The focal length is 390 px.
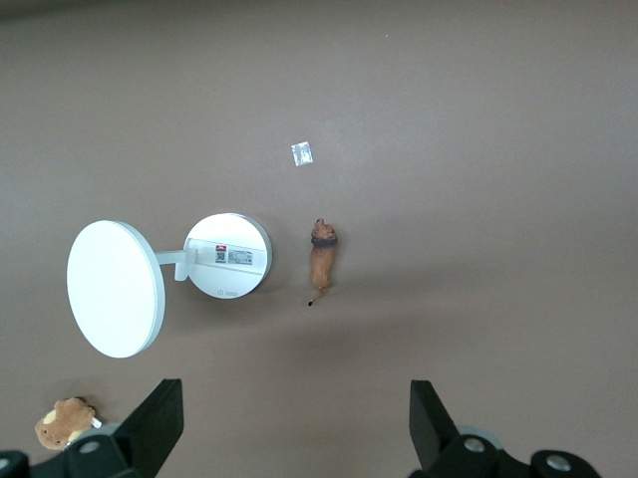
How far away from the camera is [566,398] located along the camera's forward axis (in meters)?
0.554

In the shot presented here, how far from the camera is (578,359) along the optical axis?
54.7 cm

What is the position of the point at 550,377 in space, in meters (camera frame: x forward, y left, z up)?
(0.552, -0.330, -0.194)

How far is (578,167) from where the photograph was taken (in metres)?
0.520

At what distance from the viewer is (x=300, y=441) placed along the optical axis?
0.587 meters

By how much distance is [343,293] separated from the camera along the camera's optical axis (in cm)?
55.9

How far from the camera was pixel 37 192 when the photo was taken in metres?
0.574

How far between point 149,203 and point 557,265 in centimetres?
59.0

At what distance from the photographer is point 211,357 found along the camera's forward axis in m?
0.582

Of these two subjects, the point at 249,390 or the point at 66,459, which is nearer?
the point at 66,459

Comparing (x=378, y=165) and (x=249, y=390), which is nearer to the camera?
(x=378, y=165)

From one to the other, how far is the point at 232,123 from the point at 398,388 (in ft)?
1.484

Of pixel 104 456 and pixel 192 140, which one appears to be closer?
pixel 104 456

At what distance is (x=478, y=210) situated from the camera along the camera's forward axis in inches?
21.05

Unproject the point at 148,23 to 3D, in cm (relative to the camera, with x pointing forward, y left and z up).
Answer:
(53.6, 24.4, 30.9)

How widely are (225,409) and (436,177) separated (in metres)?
0.465

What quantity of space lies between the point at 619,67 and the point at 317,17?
0.404m

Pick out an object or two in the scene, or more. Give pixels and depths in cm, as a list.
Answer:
- lion statue (321,264): 50.4 cm
